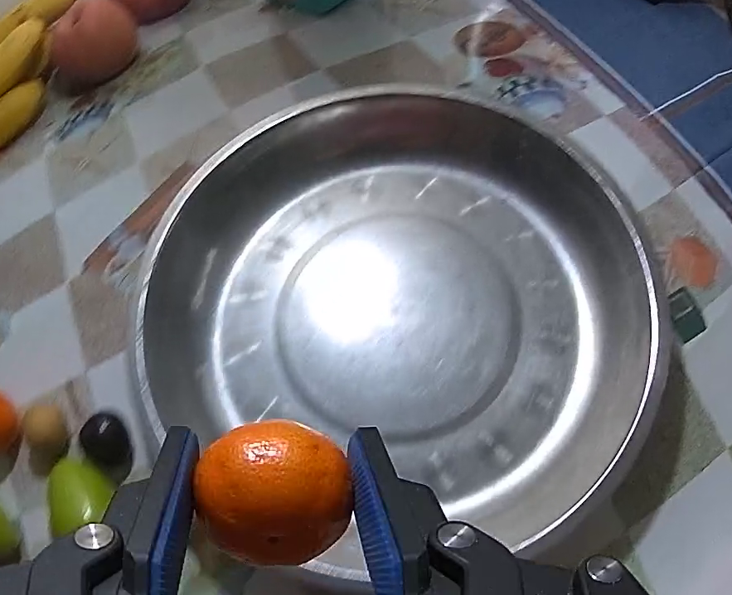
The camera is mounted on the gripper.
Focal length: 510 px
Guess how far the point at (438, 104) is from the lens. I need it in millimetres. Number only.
249
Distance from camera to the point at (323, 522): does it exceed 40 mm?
yes
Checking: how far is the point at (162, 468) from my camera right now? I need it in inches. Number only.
3.7
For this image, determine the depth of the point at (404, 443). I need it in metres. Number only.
0.209
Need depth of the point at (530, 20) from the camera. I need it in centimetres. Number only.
31.6
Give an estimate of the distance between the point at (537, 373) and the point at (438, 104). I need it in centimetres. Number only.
14.0
